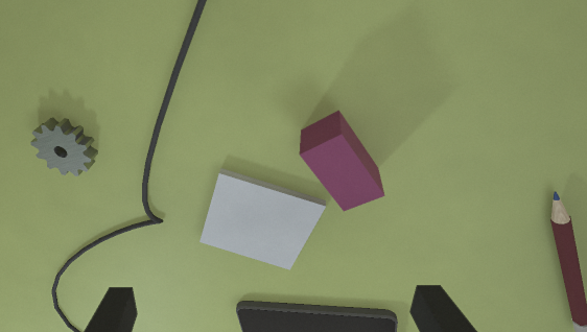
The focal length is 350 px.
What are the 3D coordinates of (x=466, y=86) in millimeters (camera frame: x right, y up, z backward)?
(88, 42, -199)

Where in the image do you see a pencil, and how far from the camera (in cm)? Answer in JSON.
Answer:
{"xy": [570, 266], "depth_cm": 26.3}

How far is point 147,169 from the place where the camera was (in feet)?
0.788

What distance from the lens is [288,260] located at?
286mm

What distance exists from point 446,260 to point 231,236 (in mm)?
158

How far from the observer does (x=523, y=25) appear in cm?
18.0

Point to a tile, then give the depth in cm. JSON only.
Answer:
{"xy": [260, 219], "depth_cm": 26.1}

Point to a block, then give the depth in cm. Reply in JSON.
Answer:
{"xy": [341, 162], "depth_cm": 20.1}

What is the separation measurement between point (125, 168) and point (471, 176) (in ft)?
0.753

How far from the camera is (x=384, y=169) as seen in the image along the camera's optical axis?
23.5 cm

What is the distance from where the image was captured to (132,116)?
218 mm

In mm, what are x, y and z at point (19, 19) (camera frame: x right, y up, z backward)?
(-160, 85, -181)

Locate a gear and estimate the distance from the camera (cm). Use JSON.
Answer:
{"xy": [68, 139], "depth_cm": 21.9}

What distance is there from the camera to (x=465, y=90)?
0.658 ft

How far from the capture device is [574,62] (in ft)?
0.624

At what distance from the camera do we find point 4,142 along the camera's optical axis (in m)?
0.237

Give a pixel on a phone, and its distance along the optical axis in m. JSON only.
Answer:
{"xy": [319, 328], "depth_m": 0.337}
